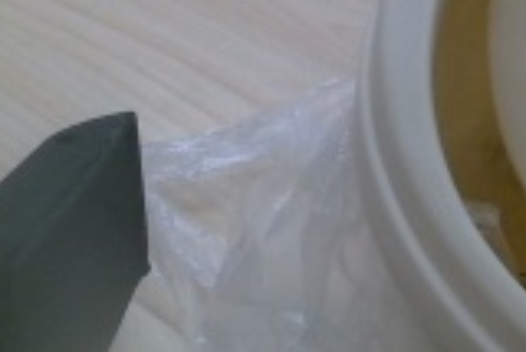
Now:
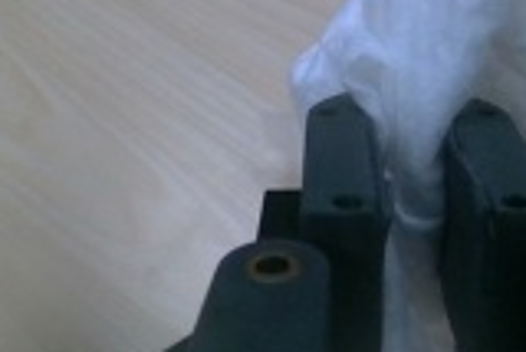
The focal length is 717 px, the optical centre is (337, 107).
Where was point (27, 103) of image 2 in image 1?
out of view
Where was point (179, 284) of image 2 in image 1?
out of view
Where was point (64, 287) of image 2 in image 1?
out of view
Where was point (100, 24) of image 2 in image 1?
out of view
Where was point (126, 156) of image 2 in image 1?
out of view
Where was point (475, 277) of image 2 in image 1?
on the gripper
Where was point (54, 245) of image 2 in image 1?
out of view
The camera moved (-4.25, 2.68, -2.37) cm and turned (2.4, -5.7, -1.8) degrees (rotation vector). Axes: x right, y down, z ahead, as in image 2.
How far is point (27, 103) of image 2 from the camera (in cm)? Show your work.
Match in image 1: out of view, so can't triangulate
Depth by eye ≈ 32.5 cm
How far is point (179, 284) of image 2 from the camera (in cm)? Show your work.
Match in image 1: out of view, so can't triangulate
Depth by eye ≈ 25.9 cm
